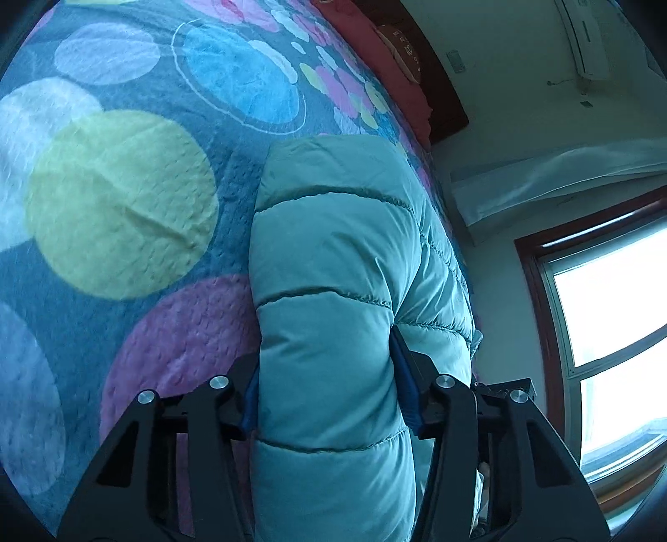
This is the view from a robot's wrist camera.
The spot at (236, 177) has a depth from the camera of 0.14 m.
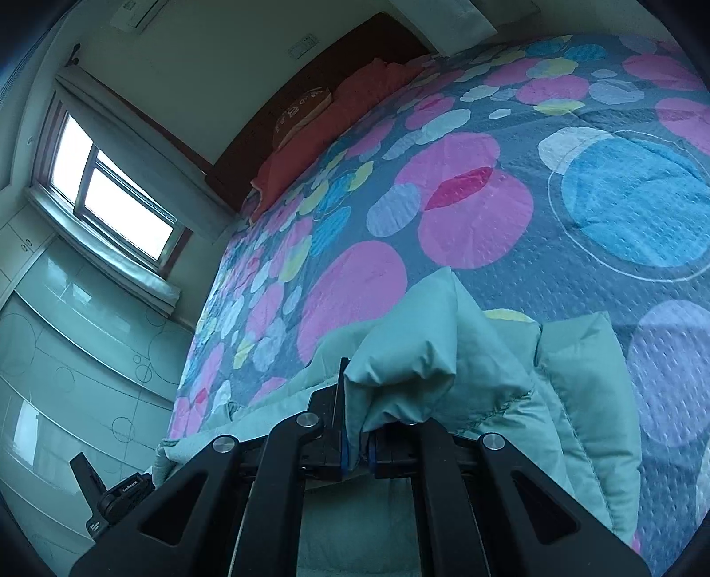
The spot at (358, 297) has a depth from the camera of 0.28 m.
